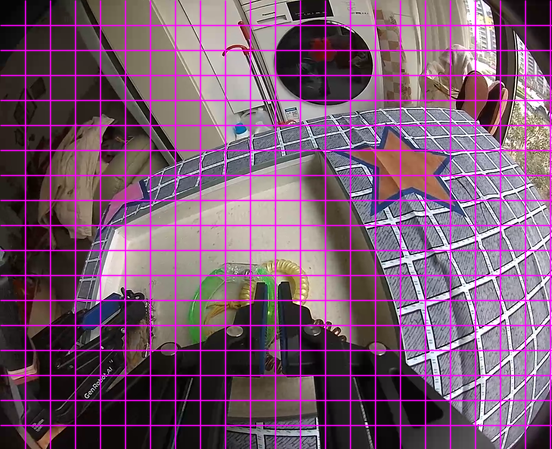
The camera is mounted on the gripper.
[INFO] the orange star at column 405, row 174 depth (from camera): 0.187 m
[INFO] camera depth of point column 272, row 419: 0.092 m
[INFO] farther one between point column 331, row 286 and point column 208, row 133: Point column 208, row 133
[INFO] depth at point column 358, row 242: 0.146 m
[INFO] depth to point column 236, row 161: 0.283 m
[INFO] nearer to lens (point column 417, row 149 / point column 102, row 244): Point column 417, row 149
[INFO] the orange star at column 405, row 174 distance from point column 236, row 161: 0.218 m
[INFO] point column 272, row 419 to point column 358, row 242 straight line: 0.134 m
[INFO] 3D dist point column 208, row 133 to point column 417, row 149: 0.889 m
